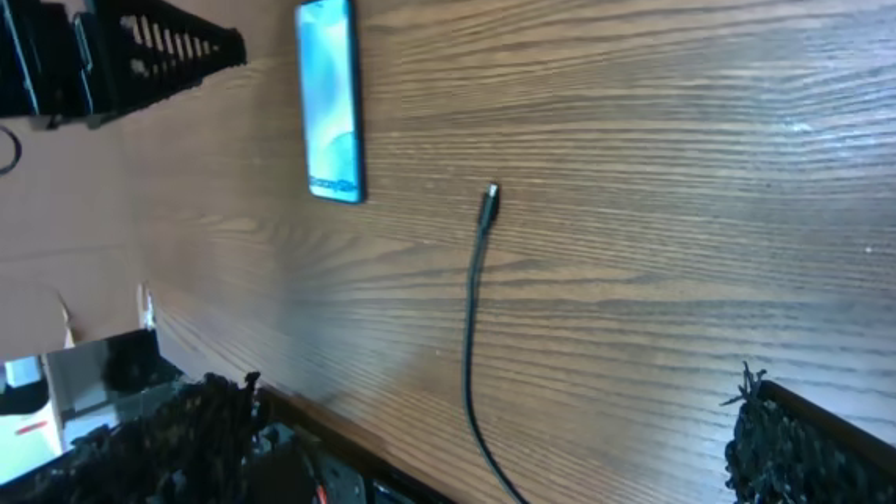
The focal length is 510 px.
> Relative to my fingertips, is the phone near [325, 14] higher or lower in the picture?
higher
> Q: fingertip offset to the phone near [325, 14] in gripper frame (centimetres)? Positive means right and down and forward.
(-13.5, -5.2, 34.9)
